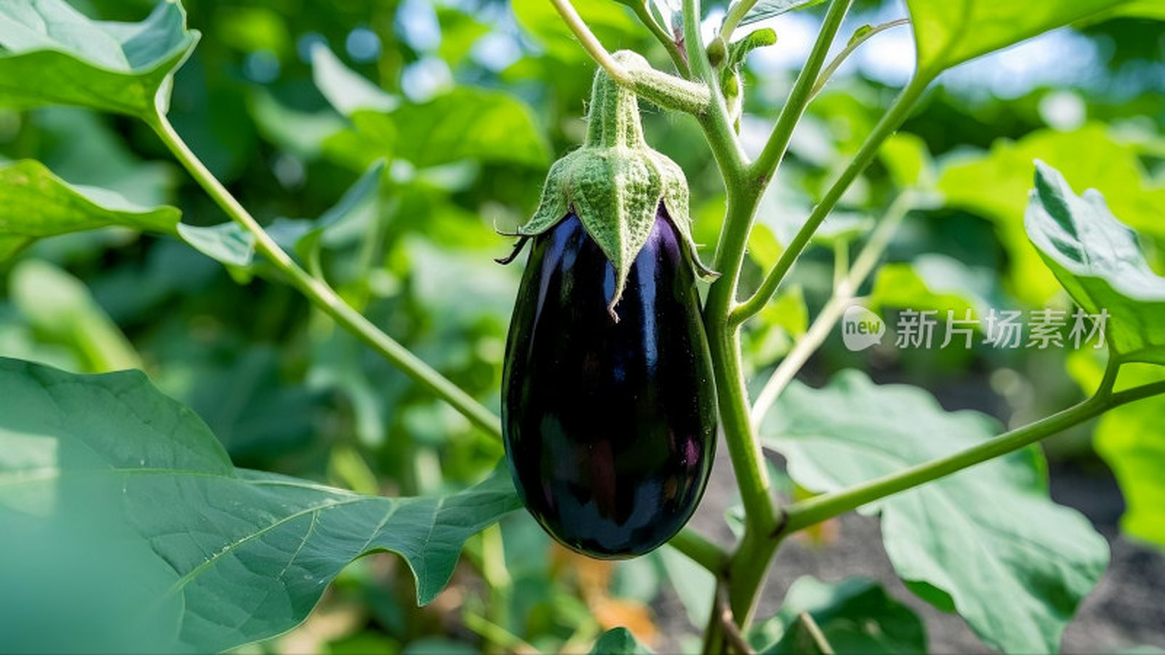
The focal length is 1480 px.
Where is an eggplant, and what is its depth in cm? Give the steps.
Pixel: (607, 390)
Endpoints: (573, 213), (613, 556)
Size in pixels = √((613 − 573)² + (556 − 213)²) = 345 px
Real size ≈ 13.2 cm
Depth = focal length × real size / size in pixels = 1480 × 13.2 / 345 = 56.6 cm
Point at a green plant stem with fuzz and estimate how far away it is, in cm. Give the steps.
Pixel: (324, 288)
Endpoints: (149, 122), (498, 437)
Size in pixels = √((498 − 149)² + (437 − 122)²) = 470 px
Real size ≈ 21.4 cm
Depth = focal length × real size / size in pixels = 1480 × 21.4 / 470 = 67.4 cm
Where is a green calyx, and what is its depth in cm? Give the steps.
Pixel: (615, 182)
Endpoints: (615, 54), (618, 319)
Size in pixels = √((618 − 615)² + (319 − 54)²) = 265 px
Real size ≈ 10.3 cm
Depth = focal length × real size / size in pixels = 1480 × 10.3 / 265 = 57.5 cm
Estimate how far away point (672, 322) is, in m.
0.56
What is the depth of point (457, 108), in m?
0.88
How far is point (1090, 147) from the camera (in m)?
0.96
